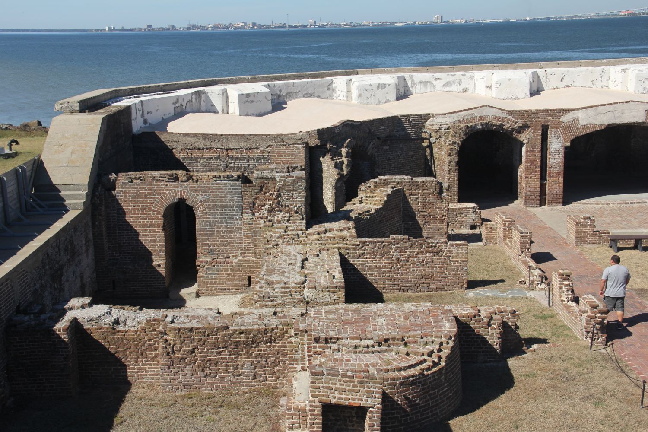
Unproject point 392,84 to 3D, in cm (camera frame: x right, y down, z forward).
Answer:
(229, -435, 2581)

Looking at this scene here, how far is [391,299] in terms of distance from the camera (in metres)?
15.2

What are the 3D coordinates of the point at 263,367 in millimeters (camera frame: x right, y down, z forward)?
(-894, 2247, 11547)

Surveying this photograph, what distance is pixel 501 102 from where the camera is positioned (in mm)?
25219

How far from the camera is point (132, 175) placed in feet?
53.7

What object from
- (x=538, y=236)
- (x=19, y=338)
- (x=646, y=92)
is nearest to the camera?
(x=19, y=338)

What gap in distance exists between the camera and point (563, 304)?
45.9 feet

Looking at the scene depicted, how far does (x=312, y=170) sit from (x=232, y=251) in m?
4.03

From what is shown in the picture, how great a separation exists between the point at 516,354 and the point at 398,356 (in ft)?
9.65

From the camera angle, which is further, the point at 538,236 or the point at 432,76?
the point at 432,76

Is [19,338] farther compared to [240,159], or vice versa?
[240,159]

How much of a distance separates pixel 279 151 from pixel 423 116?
5.99 meters

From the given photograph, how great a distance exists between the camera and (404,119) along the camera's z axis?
23078 mm

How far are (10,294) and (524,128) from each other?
1595 centimetres

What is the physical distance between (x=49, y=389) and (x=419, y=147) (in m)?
14.4

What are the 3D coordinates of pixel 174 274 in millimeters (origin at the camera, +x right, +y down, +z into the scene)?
(-3414, 1349, 17797)

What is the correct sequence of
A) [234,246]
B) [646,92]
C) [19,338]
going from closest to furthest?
[19,338]
[234,246]
[646,92]

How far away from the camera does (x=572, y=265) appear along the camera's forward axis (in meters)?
17.4

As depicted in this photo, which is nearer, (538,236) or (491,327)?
(491,327)

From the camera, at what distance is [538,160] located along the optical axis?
23.3m

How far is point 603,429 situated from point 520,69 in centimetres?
1989

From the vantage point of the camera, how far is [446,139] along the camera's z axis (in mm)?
22719

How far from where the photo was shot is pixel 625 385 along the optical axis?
36.8ft
